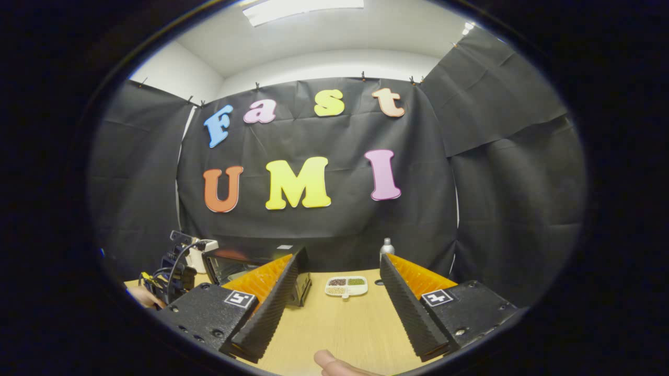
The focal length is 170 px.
dist pixel (241,140) to pixel (219,189) in cm?
36.7
Depth of pixel (372,155) from the viewer in cm?
84.8
Depth reading at pixel (366,317) in cm?
34.0
What's the depth of pixel (244,83) in this frame in cm?
98.3
How distant is pixel (244,83) from pixel (445,246) in cm?
201.2
What's the depth to pixel (241,140) in cm?
88.5
Report the point-to-point distance between pixel (411,130) and pixel (366,317). (in cm)
101.5
